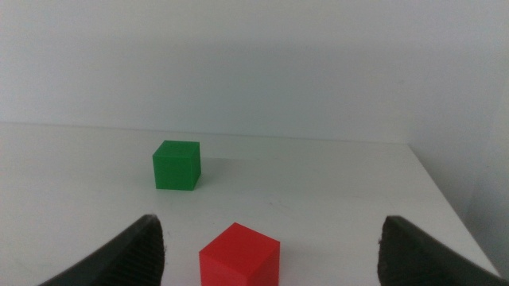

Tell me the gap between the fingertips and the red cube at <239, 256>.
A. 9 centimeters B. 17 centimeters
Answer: B
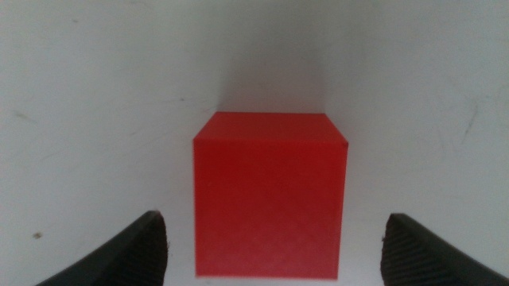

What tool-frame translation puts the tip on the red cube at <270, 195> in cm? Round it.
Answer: Left: 0 centimeters, then up: 2 centimeters, then back: 0 centimeters
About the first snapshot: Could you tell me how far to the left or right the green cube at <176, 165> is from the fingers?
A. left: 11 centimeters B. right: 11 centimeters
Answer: A
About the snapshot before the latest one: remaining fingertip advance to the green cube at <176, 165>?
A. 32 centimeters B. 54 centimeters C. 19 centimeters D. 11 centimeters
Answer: A
